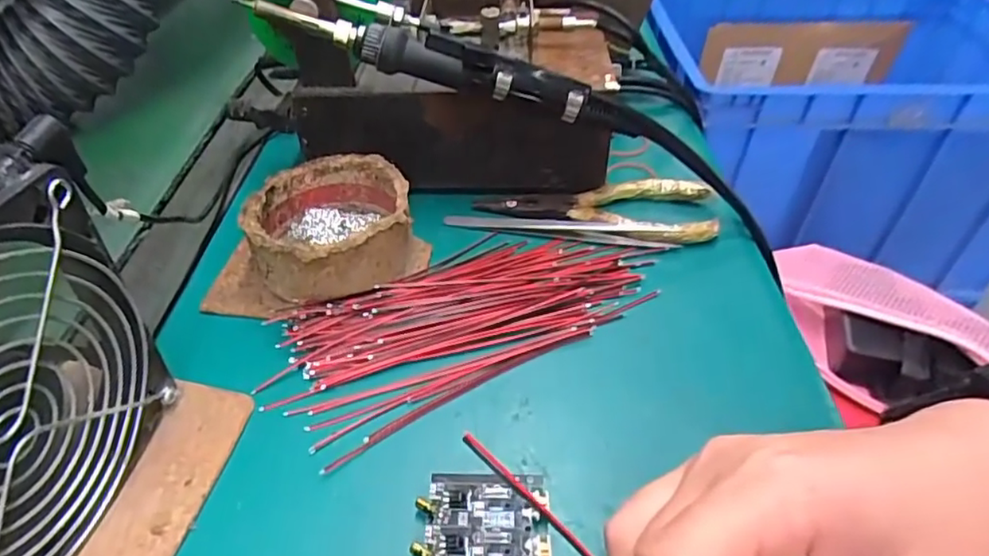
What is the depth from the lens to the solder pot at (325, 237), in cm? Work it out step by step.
Opposite edges: (239, 223), (412, 223)
True size parallel to the image plane ≈ 9.1 cm
Size in the image = 412 − 239 = 173 px
Focal length ≈ 600 px
Depth = focal length × true size / size in the image = 600 × 9.1 / 173 = 31.6 cm
